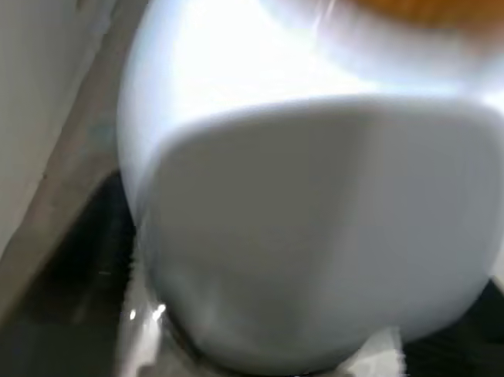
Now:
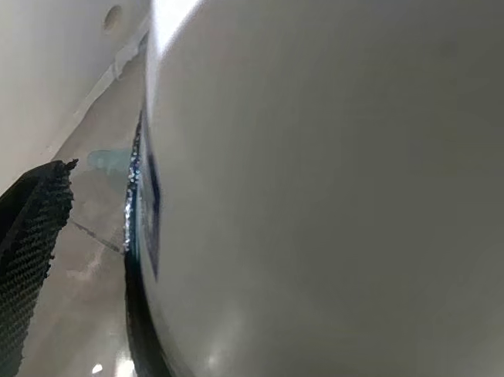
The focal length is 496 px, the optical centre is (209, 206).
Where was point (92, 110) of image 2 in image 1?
[84, 94]
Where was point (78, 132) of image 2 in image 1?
[75, 112]
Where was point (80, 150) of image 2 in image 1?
[80, 127]
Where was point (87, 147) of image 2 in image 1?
[85, 123]
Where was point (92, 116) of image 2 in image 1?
[85, 99]
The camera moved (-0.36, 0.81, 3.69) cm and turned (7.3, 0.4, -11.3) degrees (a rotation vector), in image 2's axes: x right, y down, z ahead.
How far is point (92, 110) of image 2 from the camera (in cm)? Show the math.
In image 1: (84, 94)
Lens distortion: small
Without the rotation = (84, 94) rotated by (-7.3, -0.4, 11.3) degrees = (101, 136)
Disparity in y = 136 − 110 = 26 px
Pixels from centre = 136 − 206 = -70 px
Depth = (focal length × move down − pixels from centre × move ahead) ÷ disparity = (496 × 0.81 − (-70) × 3.69) ÷ 26 = (401.76 − (-258.3)) ÷ 26 = 660.06 ÷ 26 = 25.4 cm
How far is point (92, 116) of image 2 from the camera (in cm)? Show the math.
In image 1: (85, 99)
Lens distortion: small
Without the rotation = (85, 99) rotated by (-7.3, -0.4, 11.3) degrees = (101, 141)
Disparity in y = 141 − 116 = 25 px
Pixels from centre = 141 − 206 = -65 px
Depth = (focal length × move down − pixels from centre × move ahead) ÷ disparity = (496 × 0.81 − (-65) × 3.69) ÷ 25 = (401.76 − (-239.85)) ÷ 25 = 641.61 ÷ 25 = 25.7 cm
